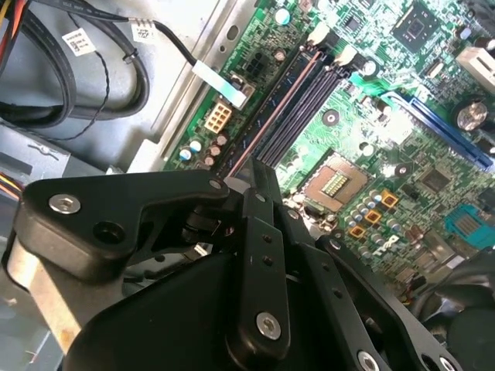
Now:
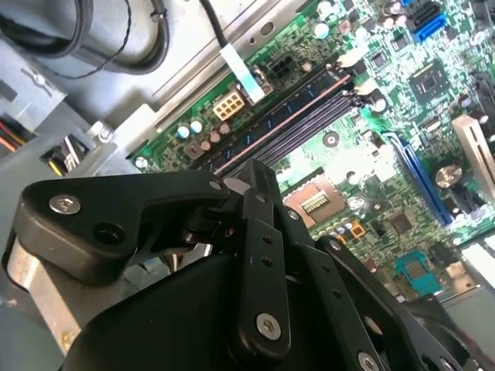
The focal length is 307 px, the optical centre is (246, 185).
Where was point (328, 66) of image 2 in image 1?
[301, 47]
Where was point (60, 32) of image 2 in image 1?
[57, 100]
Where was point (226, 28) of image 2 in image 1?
[195, 46]
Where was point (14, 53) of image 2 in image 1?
[17, 134]
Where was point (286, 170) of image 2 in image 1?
[295, 161]
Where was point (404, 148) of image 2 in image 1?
[410, 103]
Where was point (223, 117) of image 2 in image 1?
[216, 129]
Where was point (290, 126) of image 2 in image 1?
[284, 117]
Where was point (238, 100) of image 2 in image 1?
[225, 109]
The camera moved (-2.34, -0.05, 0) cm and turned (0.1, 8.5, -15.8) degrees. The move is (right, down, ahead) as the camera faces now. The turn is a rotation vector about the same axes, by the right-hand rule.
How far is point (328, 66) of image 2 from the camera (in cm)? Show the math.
Same point in image 1: (301, 47)
Lens distortion: small
With the camera's turn undone = (301, 47) rotated by (-0.1, -8.5, 15.8) degrees = (290, 64)
Parallax in x = 290 − 328 = -38 px
Pixels from centre = 290 − 246 = 44 px
Depth = (focal length × move right − pixels from centre × move ahead) ÷ parallax = (307 × (-2.34) − 44 × 0) ÷ (-38) = (-718.38 − 0) ÷ (-38) = -718.38 ÷ (-38) = 18.9 cm
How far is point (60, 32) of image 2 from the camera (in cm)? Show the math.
Same point in image 1: (57, 100)
Lens distortion: small
With the camera's turn undone = (57, 100) rotated by (-0.1, -8.5, 15.8) degrees = (23, 32)
Parallax in x = 23 − 60 = -37 px
Pixels from centre = 23 − 246 = -223 px
Depth = (focal length × move right − pixels from centre × move ahead) ÷ parallax = (307 × (-2.34) − (-223) × 0) ÷ (-37) = (-718.38 − 0) ÷ (-37) = -718.38 ÷ (-37) = 19.4 cm
